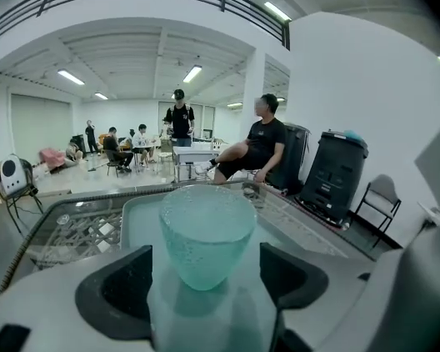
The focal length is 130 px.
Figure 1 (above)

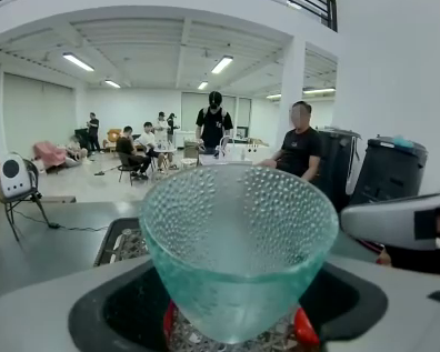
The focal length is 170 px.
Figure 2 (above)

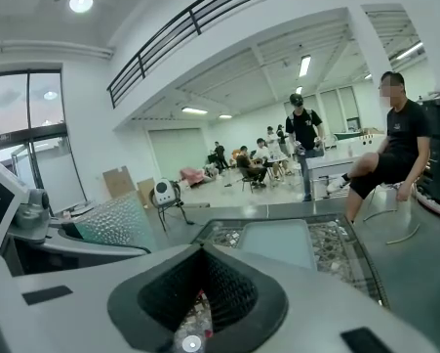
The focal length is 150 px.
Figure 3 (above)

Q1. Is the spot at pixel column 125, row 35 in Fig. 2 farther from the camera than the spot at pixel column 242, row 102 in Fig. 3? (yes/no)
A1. no

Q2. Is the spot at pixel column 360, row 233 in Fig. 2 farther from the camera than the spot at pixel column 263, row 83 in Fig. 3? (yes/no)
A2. no

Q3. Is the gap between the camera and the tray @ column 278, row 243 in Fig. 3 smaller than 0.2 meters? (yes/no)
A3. no

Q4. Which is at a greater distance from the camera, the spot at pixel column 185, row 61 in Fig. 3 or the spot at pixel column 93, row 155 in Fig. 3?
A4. spot at pixel column 93, row 155 in Fig. 3

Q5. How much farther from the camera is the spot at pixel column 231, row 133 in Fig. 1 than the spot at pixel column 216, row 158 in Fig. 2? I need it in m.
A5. 3.46

